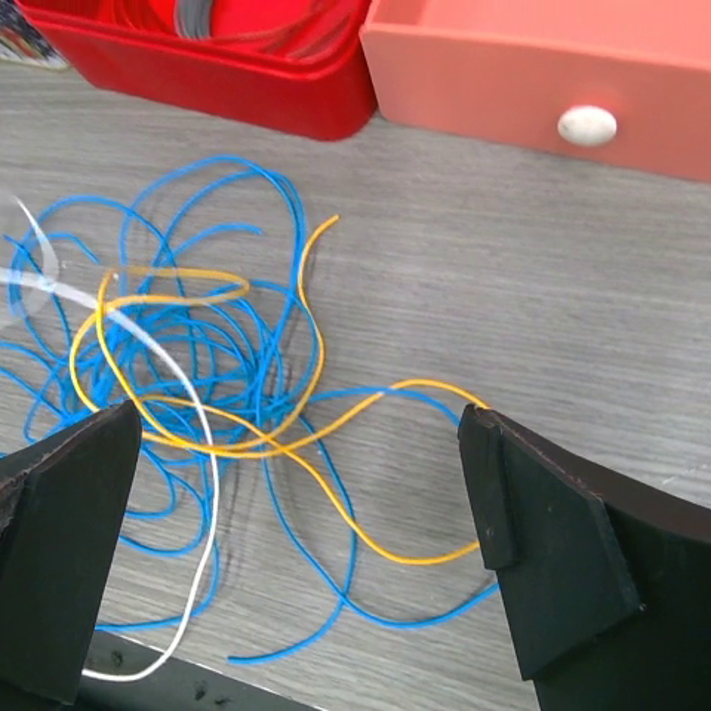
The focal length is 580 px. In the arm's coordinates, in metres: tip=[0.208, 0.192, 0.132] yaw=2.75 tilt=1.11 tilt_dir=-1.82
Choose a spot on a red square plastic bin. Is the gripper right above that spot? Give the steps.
Red square plastic bin: pixel (313, 92)
Going straight down, the gripper lands at: (376, 449)
Error right in the image ≈ -0.016 m
Error up in the image ≈ 0.151 m
Image right, in the arm's axes = (cos(yaw), sin(yaw)) = (cos(2.75), sin(2.75)) = (-0.924, 0.382)
Image up, in the arm's axes = (-sin(yaw), cos(yaw)) = (-0.382, -0.924)
Move = error right × image right + error up × image up = -0.016 × (-0.924, 0.382) + 0.151 × (-0.382, -0.924) = (-0.043, -0.146) m
Target = tip + move = (0.208, 0.192) + (-0.043, -0.146) = (0.165, 0.046) m
Length of the move = √((-0.043)² + (-0.146)²) = 0.152 m
Lined up (within 0.02 m)? 0.152 ≥ 0.02, so no
